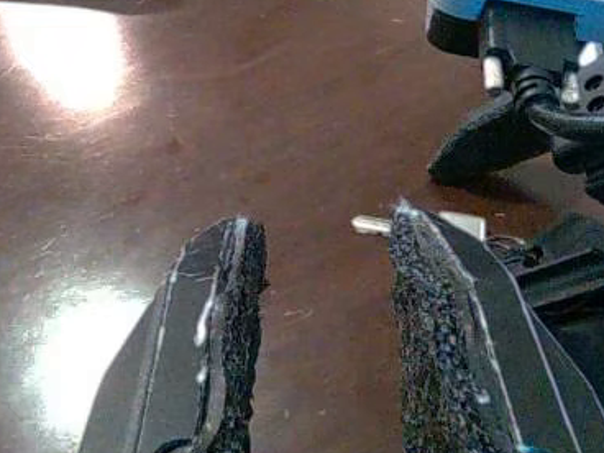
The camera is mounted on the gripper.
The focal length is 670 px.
Camera-to-point column 596, row 68 range (inches)? 9
Camera-to-point column 409, row 196 range (inches)? 11
Camera-to-point column 278, row 442 range (inches)? 9
Camera-to-point column 66, row 197 range (inches)? 12
Camera-to-point column 593, row 237 range (inches)? 10
Camera-to-point column 258, row 286 range (inches)? 4
What's the camera depth reading for point column 76, row 123 (inches)? 13
How far apart, point to point, are point column 278, row 442 and point column 258, row 286 (inches)? 6
